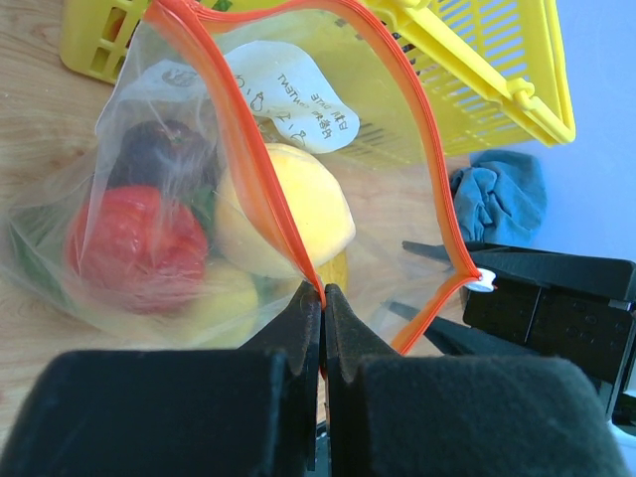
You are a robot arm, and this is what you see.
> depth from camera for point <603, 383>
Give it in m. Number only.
0.201
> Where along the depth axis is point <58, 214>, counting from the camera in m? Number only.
0.261
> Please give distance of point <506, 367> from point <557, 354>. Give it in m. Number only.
0.231
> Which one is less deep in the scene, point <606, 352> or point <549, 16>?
point <606, 352>
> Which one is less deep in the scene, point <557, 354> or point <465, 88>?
point <557, 354>
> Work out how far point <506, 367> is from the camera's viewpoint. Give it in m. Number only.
0.034
